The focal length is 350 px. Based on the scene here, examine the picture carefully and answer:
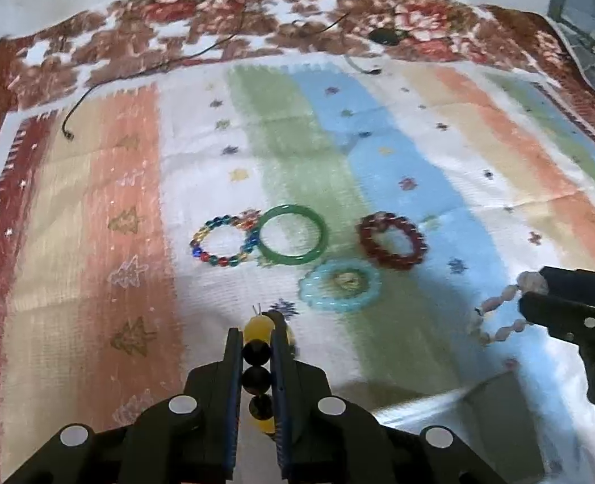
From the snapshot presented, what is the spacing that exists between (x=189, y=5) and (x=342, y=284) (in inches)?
32.48

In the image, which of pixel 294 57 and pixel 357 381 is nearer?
pixel 357 381

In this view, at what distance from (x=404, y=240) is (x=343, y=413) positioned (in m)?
0.303

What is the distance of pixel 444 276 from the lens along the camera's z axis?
1.075 ft

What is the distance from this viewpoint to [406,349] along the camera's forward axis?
0.278 meters

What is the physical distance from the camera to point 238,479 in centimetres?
19.8

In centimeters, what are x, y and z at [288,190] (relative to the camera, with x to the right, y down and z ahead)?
(-0.9, -5.8, 38.4)

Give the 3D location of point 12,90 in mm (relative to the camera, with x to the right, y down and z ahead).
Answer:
(-597, -342, 508)

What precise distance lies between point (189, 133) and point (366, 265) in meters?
0.289

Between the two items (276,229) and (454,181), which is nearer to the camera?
(276,229)

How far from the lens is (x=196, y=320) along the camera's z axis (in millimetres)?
278

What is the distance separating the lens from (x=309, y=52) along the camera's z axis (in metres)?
0.626

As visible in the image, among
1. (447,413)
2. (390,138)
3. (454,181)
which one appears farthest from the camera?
(390,138)

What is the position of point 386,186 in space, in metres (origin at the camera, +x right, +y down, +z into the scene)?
(0.106, -0.066, 0.400)

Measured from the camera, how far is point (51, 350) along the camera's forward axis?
23.9cm

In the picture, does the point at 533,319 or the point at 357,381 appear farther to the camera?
the point at 357,381

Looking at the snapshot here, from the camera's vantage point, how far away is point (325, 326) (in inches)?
11.22

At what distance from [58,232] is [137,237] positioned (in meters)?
0.103

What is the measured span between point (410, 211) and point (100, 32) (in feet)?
2.618

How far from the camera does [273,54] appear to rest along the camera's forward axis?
0.607 metres

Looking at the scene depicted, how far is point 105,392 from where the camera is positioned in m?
0.226

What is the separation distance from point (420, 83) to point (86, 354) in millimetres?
669

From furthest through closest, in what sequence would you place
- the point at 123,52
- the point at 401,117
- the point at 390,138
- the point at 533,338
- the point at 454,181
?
the point at 123,52 > the point at 401,117 > the point at 390,138 > the point at 454,181 > the point at 533,338
